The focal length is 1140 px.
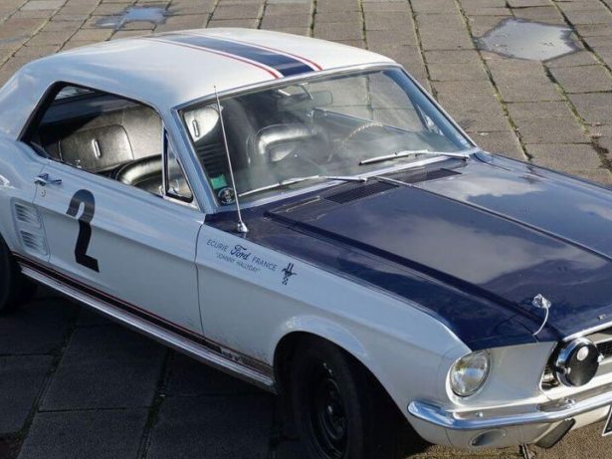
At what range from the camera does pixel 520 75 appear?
391 inches

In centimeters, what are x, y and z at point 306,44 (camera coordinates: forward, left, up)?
(564, 0, 91)

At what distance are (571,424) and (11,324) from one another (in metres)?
3.25

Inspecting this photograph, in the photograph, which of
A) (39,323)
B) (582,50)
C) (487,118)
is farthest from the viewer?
(582,50)

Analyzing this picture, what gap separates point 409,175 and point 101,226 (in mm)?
1391

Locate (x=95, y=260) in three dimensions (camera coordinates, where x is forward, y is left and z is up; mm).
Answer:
(5234, 960, -141)

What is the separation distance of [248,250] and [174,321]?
637 millimetres

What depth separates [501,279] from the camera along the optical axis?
4.04 meters

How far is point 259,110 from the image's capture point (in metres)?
5.02

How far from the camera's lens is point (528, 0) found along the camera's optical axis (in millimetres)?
12536

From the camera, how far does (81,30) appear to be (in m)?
12.1

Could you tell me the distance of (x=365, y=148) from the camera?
5170 mm

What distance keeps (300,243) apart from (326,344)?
1.49 feet

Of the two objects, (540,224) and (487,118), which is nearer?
(540,224)

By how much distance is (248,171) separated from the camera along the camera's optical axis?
4.89 metres

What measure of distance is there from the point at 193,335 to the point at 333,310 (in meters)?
0.96

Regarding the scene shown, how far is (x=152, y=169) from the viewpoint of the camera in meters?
5.37

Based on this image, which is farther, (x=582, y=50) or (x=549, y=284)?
(x=582, y=50)

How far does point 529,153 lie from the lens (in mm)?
8066

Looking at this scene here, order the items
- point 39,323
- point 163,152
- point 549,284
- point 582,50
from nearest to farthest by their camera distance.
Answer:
point 549,284 < point 163,152 < point 39,323 < point 582,50

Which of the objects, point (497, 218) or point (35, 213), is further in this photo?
point (35, 213)

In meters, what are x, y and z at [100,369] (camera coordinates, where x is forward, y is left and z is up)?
(5.44, 0.98, -0.67)

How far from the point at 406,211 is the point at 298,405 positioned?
0.90 m
